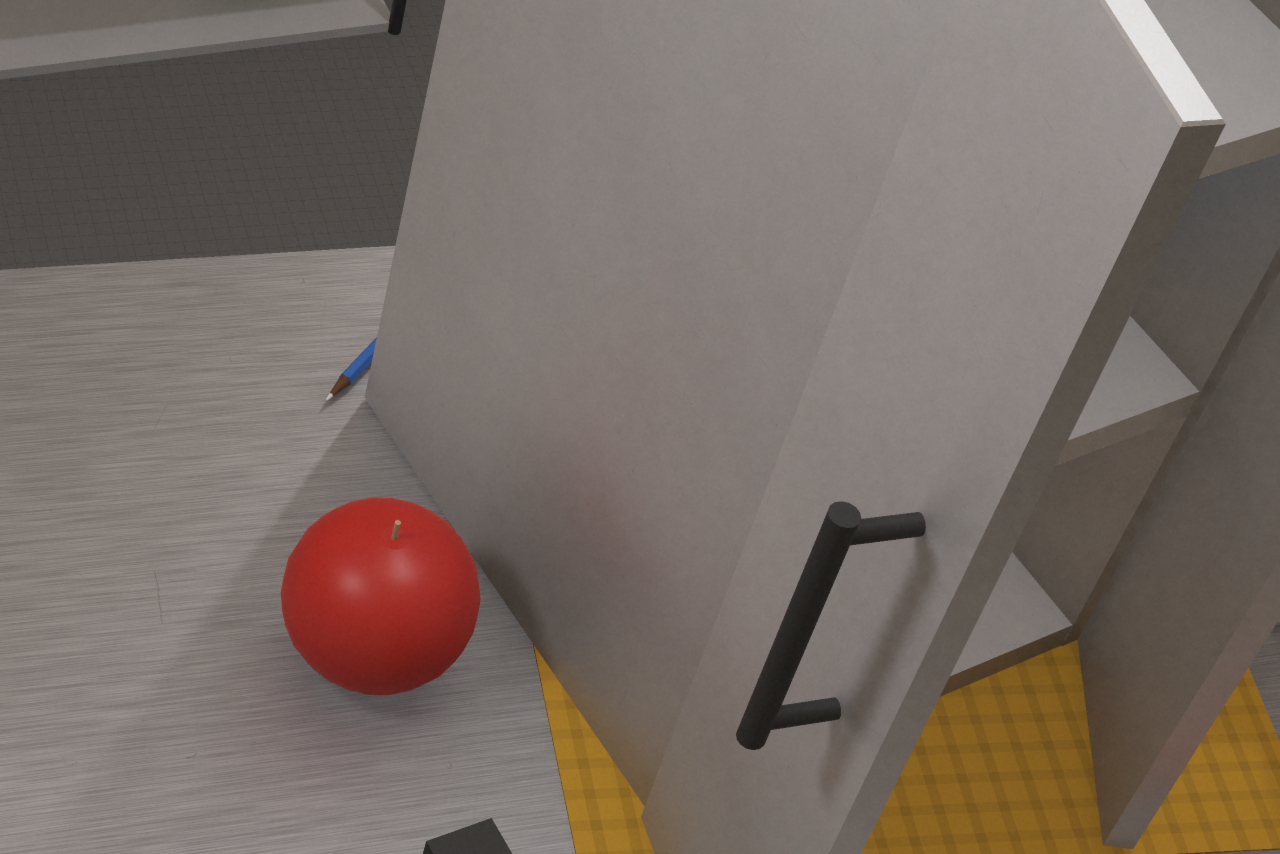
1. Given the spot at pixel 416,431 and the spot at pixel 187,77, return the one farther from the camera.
The spot at pixel 187,77
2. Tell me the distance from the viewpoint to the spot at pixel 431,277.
Roughly 1145 mm
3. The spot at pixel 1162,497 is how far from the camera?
Roughly 1146 mm
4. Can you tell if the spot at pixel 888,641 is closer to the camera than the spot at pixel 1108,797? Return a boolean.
True
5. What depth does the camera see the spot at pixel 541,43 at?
Roughly 1011 mm
